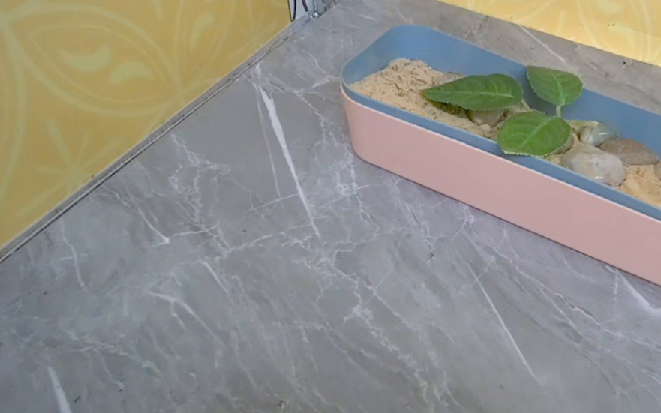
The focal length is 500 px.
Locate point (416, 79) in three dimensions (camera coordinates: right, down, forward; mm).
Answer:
(56, -76, 317)

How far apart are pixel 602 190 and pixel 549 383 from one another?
89 millimetres

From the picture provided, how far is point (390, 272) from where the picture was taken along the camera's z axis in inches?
9.94

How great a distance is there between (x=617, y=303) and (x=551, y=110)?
116mm

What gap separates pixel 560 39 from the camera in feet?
1.415

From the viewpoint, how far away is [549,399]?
0.199m

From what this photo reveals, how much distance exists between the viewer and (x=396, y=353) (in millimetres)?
222

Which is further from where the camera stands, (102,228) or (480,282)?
(102,228)

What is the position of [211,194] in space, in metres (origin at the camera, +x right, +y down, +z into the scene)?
(-0.059, -0.006, 0.298)

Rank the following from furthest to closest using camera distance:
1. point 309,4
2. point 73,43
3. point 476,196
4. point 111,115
point 309,4 → point 111,115 → point 73,43 → point 476,196

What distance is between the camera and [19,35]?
0.309 m

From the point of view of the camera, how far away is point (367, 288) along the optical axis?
0.810 feet

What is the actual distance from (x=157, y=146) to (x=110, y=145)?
63 millimetres

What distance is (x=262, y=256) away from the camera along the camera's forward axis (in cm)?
26.6

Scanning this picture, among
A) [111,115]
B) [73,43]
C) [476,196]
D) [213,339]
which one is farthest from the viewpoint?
[111,115]

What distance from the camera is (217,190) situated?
0.984ft

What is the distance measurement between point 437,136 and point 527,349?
0.359ft

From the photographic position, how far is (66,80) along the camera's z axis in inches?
13.28

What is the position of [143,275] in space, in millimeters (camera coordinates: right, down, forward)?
(-80, 29, 262)

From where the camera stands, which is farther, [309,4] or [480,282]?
[309,4]

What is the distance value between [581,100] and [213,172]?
21.8cm

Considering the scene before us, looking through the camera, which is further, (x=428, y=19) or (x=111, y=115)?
(x=428, y=19)

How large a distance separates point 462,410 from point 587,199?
4.34 inches
